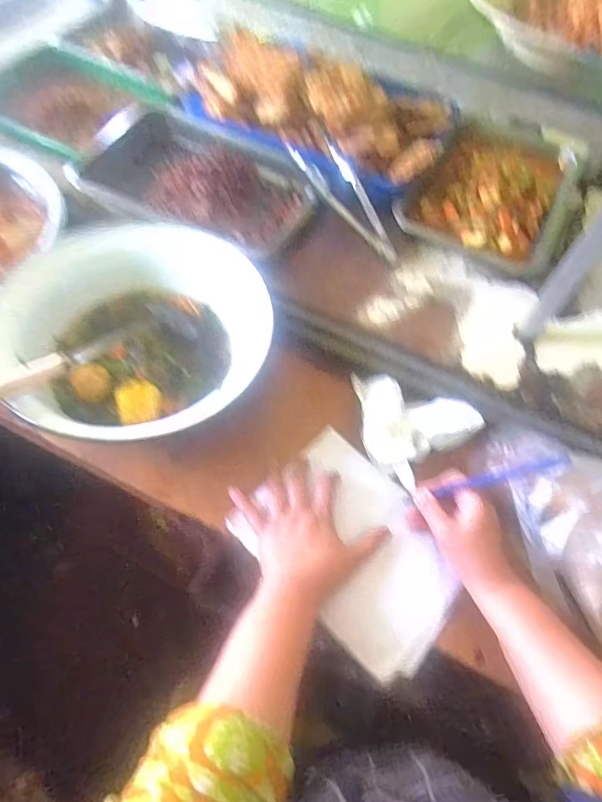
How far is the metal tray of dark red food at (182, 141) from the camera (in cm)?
69.0
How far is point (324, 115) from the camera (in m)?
0.684
